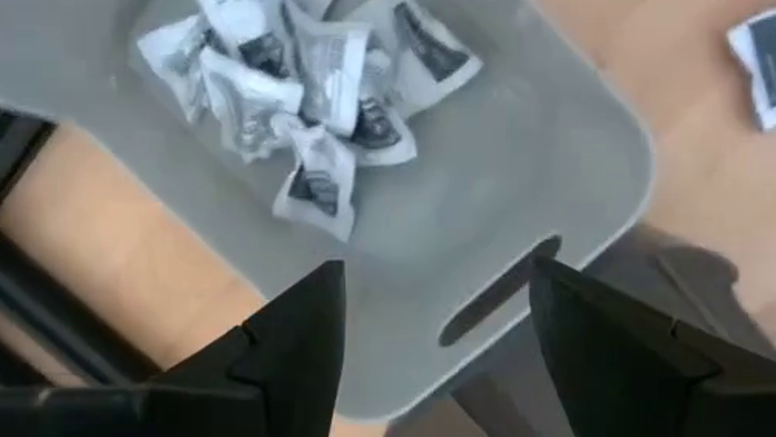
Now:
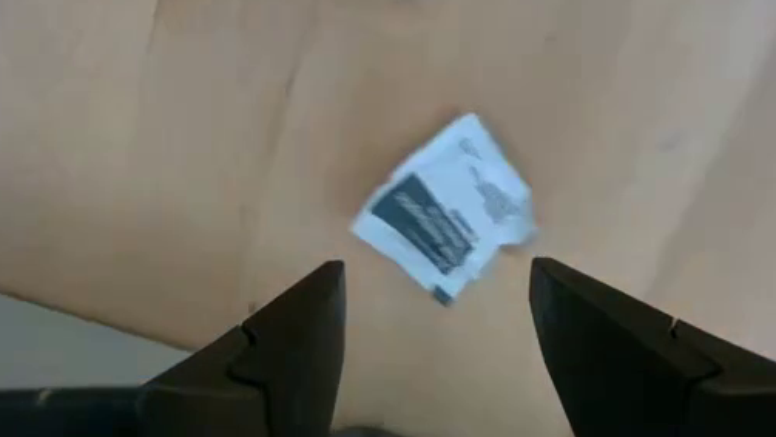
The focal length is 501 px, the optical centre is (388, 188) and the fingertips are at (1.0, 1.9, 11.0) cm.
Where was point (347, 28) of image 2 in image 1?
out of view
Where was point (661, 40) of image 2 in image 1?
out of view
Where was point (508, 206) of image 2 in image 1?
out of view
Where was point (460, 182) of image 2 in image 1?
out of view
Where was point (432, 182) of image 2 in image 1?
out of view
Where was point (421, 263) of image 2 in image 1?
[761, 88]
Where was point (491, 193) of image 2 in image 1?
out of view
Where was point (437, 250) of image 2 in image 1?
out of view
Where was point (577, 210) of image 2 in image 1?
out of view
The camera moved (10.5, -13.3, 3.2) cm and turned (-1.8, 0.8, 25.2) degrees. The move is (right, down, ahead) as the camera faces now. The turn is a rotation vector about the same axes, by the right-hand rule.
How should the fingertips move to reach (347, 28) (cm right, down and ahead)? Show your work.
Same point in image 1: out of view, so can't triangulate
Depth ≈ 16.1 cm
Right of the camera = (x - centre x) × depth / focal length = (347 - 388) × 16.1 / 501 = -1.3 cm
Down from the camera = (y - centre y) × depth / focal length = (28 - 188) × 16.1 / 501 = -5.1 cm
Offset = (right, down, depth) - fingertips = (-1.3, -5.1, 16.1) - (1.0, 1.9, 11.0) = (-2.3, -7.0, 5.1) cm
Between the fingers? no
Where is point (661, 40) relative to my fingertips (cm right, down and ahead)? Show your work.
Same point in image 1: out of view, so can't triangulate
Depth ≈ 15.5 cm
Right of the camera = (x - centre x) × depth / focal length = (661 - 388) × 15.5 / 501 = 8.4 cm
Down from the camera = (y - centre y) × depth / focal length = (40 - 188) × 15.5 / 501 = -4.6 cm
Offset = (right, down, depth) - fingertips = (8.4, -4.6, 15.5) - (1.0, 1.9, 11.0) = (7.4, -6.5, 4.5) cm
Between the fingers? no
